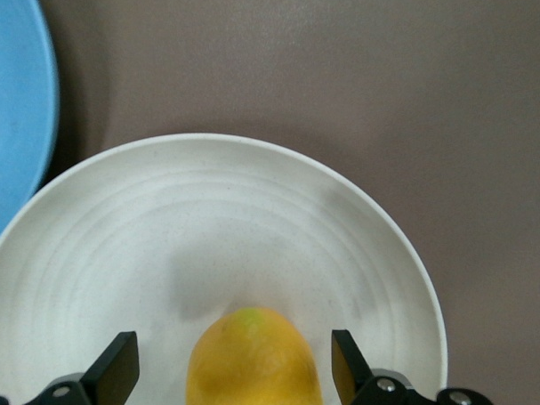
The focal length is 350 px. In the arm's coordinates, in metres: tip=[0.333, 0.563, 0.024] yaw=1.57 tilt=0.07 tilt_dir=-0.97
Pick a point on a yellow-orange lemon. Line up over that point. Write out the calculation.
Yellow-orange lemon: pixel (255, 375)
Spot straight below the gripper: (234, 337)
Offset right in the image ≈ 0.011 m
Offset up in the image ≈ -0.002 m
Image right, in the arm's axes = (cos(yaw), sin(yaw)) = (cos(1.57), sin(1.57)) = (0.001, 1.000)
Image up, in the arm's axes = (-sin(yaw), cos(yaw)) = (-1.000, 0.001)
Move = offset right · image right + offset up · image up = 0.011 · (0.001, 1.000) + (-0.002) · (-1.000, 0.001) = (0.002, 0.011) m
New position = tip + move = (0.333, 0.563) + (0.002, 0.011) = (0.335, 0.574) m
Length of the move = √(0.002² + 0.011²) = 0.011 m
Lined up already (within 0.02 m)? 0.011 < 0.02, so yes
